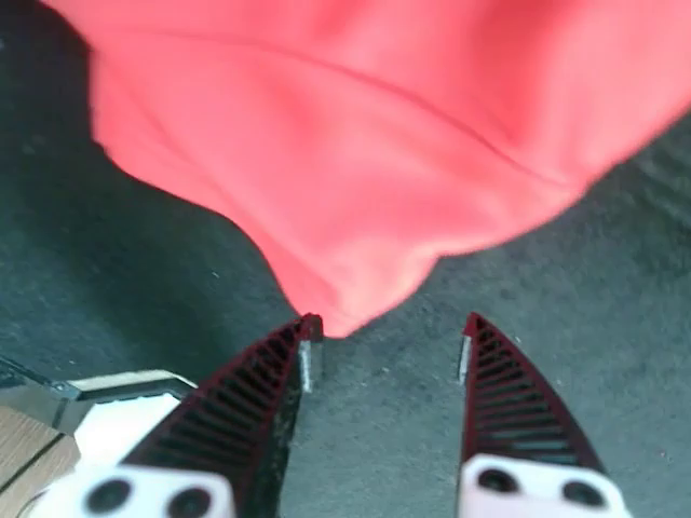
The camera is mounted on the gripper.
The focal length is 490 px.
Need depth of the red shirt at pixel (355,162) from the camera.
approx. 0.153 meters
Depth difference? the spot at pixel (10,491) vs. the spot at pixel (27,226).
approx. 0.085 meters
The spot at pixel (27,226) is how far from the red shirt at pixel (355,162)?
approx. 0.137 meters
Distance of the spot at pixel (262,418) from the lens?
approx. 0.094 meters
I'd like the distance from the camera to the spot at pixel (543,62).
approx. 0.126 meters
